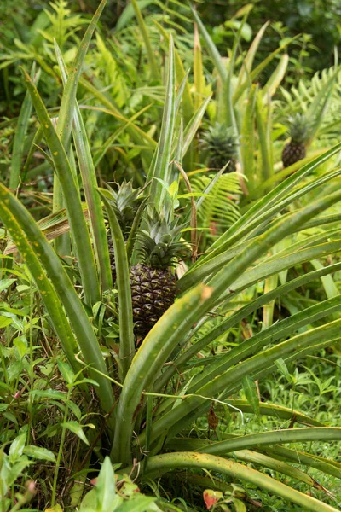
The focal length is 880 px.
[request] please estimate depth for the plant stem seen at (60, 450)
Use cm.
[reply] 159.7 cm
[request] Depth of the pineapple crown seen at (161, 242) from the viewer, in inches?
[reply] 72.1 in
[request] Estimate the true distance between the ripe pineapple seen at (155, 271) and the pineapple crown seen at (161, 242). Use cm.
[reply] 6.2 cm
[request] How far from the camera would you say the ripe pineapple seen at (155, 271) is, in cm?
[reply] 183.2 cm
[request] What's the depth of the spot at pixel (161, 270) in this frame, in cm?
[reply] 186.1 cm
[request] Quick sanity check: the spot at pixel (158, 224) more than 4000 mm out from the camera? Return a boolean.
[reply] false
